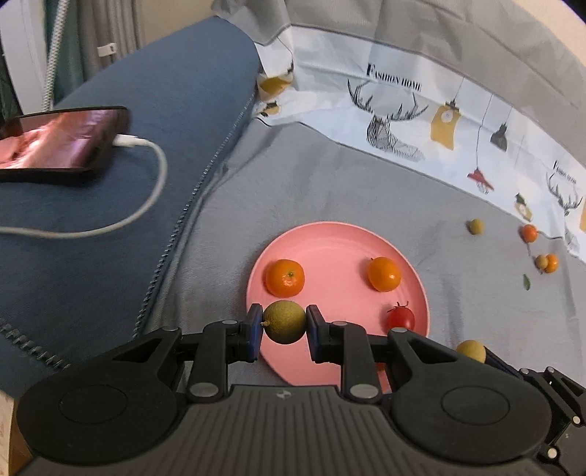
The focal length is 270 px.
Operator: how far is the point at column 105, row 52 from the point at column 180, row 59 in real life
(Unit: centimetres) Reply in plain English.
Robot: The estimated distance from the point at column 105, row 52 to the point at column 180, row 59 is 41 centimetres.
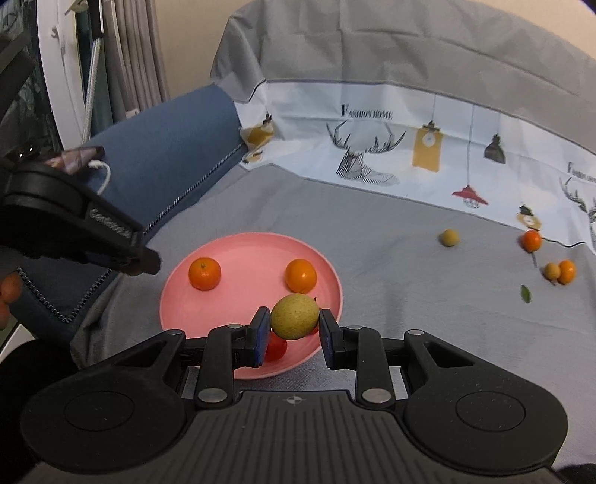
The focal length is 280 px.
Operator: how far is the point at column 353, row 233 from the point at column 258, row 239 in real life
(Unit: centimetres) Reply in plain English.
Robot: The estimated distance from the point at column 353, row 233 to the point at column 258, row 239 is 14 centimetres.
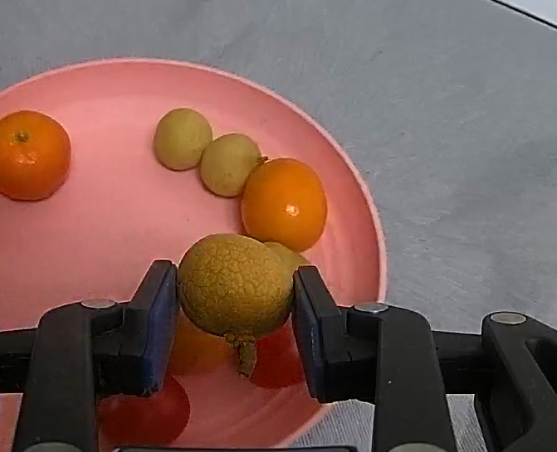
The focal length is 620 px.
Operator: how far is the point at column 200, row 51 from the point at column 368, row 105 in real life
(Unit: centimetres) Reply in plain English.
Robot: The estimated distance from the point at column 200, row 51 to the point at column 368, row 105 is 10 centimetres.
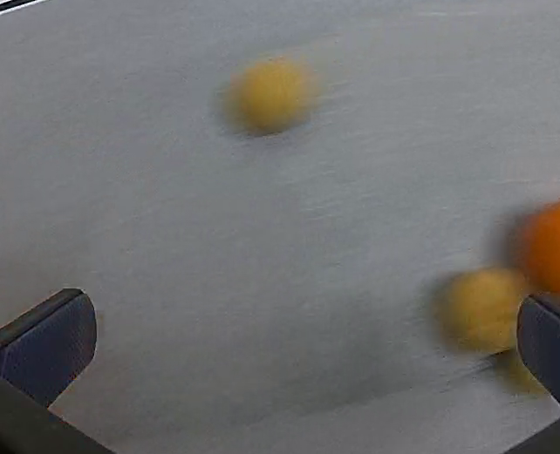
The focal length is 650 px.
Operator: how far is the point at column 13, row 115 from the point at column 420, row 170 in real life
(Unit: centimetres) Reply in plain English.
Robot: The estimated distance from the point at column 13, row 115 to the point at column 420, row 170 is 17 centimetres.
